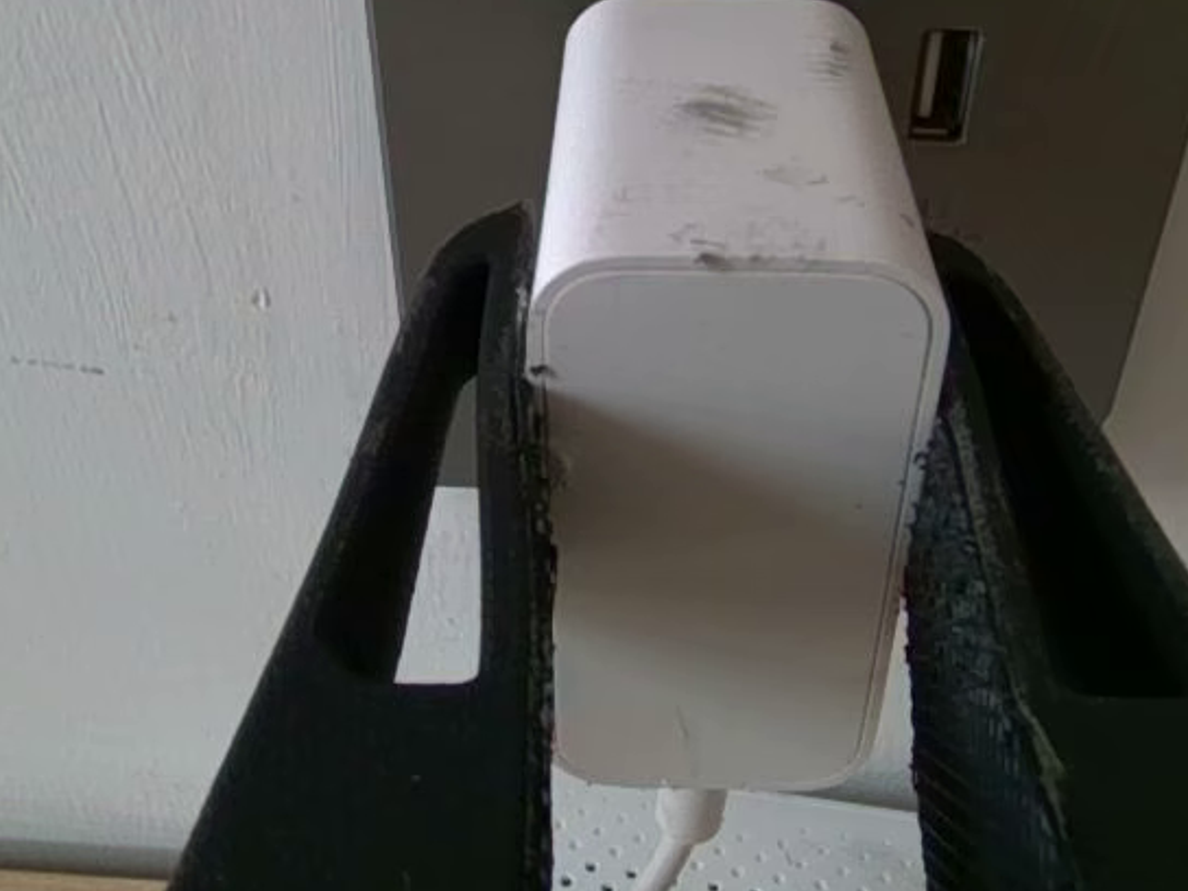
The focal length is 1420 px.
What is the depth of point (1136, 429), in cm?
17.6
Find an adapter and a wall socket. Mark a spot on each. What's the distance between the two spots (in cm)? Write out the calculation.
Adapter: at (726, 389), depth: about 10.5 cm
Wall socket: at (1110, 62), depth: about 13.9 cm
Offset in the image plane: about 5.1 cm
Depth offset = 13.9 - 10.5 = 3.4 cm
Straight-line distance = sqrt(offset in the image plane^2 + depth offset^2) = sqrt(5.1^2 + 3.4^2) = 6.1 cm
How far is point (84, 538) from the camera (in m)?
0.20
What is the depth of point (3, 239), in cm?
17.2
